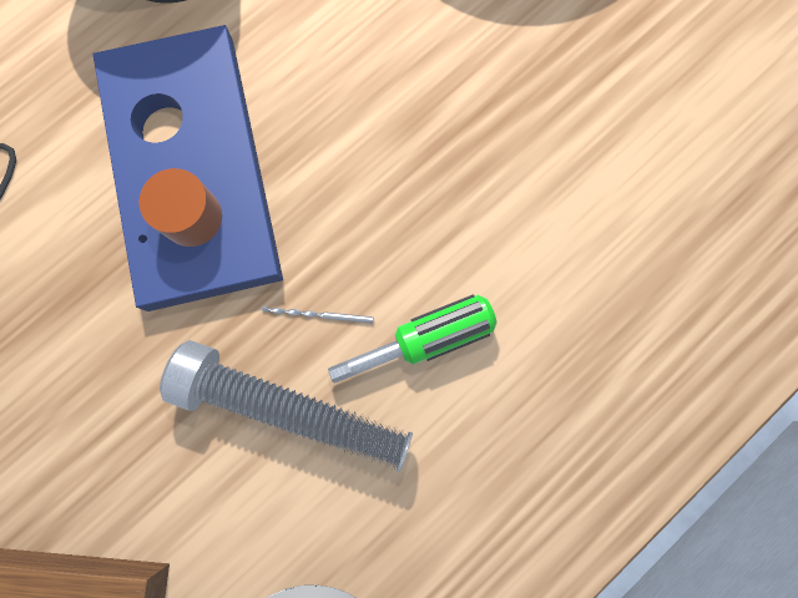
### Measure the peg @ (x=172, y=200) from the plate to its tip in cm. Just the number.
3

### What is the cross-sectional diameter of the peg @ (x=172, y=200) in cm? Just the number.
3

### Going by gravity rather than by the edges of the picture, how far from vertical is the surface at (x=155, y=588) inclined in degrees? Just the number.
0

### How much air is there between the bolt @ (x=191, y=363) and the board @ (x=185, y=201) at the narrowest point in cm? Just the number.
2

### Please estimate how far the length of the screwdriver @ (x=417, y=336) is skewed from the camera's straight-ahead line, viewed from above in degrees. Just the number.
68

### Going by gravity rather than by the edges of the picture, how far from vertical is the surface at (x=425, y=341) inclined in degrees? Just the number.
81

